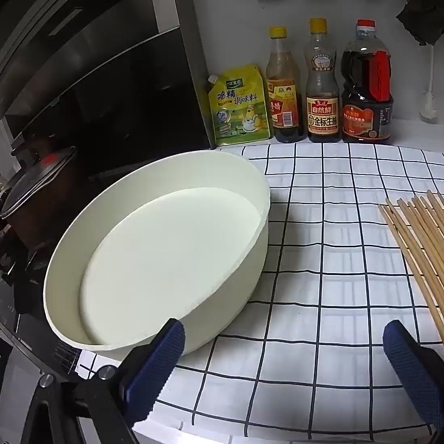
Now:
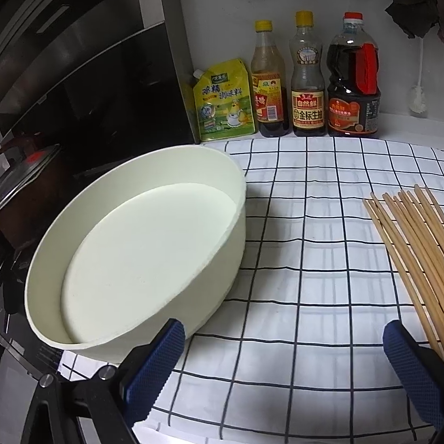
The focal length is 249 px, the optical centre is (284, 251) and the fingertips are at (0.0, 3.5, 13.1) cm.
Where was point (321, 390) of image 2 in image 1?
[342, 388]
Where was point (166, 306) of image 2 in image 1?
[197, 308]
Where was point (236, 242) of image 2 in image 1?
[262, 246]
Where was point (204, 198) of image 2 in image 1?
[225, 203]
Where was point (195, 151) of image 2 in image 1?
[215, 157]
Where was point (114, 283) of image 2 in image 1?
[135, 285]
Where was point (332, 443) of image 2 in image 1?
[353, 438]
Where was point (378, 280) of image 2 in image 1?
[395, 283]
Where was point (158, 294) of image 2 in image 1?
[183, 298]
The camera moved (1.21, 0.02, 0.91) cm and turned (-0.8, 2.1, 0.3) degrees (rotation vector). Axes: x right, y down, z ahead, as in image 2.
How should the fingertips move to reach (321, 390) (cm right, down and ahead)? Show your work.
In image 1: (342, 388)
Lens distortion: too large to triangulate
Depth ≈ 16.8 cm
Right of the camera ≈ 2.8 cm
Down from the camera ≈ 10.7 cm
Offset = (right, down, depth) − fingertips = (2.8, 10.7, 16.8) − (0.0, 3.5, 13.1) = (2.8, 7.2, 3.7) cm
Would closing now pinch that exact spot? no
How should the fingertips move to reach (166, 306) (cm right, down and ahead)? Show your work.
In image 1: (197, 308)
Lens distortion: too large to triangulate
Depth ≈ 14.2 cm
Right of the camera ≈ -7.5 cm
Down from the camera ≈ 3.5 cm
Offset = (right, down, depth) − fingertips = (-7.5, 3.5, 14.2) − (0.0, 3.5, 13.1) = (-7.5, 0.0, 1.1) cm
Would closing now pinch that exact spot? no
